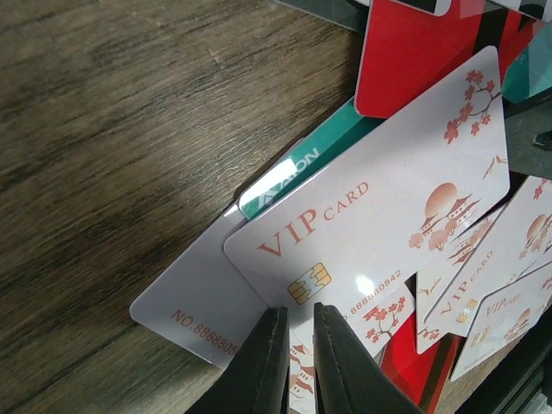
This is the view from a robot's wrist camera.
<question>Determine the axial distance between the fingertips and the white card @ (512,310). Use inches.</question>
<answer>Approx. 2.7 inches.</answer>
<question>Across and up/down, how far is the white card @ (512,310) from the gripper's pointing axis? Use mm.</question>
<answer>Go 107 millimetres to the right and 57 millimetres down.</answer>
